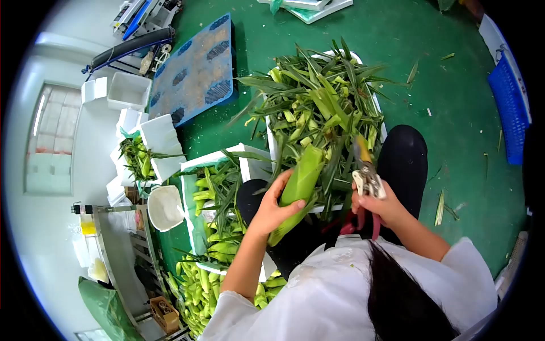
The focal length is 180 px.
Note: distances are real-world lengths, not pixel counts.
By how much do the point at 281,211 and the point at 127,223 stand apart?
2148 mm

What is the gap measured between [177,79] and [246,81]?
1099 mm

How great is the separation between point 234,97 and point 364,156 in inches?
42.37

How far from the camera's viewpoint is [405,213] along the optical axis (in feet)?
0.799

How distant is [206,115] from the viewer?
126.9 cm

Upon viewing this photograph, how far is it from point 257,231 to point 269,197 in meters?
0.077

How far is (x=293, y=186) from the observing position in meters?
0.332

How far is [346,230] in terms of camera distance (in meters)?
0.583

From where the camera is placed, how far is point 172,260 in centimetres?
149.8

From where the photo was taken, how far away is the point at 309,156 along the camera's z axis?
0.290 meters

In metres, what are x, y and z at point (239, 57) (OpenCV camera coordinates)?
(-0.237, -0.855, 1.142)

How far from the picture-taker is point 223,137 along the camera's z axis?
1179 millimetres

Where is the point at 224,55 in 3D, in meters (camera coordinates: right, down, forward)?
(-0.329, -0.805, 1.033)

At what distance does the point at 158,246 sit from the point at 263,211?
6.680 feet

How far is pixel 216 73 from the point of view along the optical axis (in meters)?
1.051

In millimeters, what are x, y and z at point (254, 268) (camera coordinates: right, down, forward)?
(-37, 238, 363)

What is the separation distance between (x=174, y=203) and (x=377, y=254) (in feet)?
5.304

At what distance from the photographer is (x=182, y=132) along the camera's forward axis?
141.7 cm
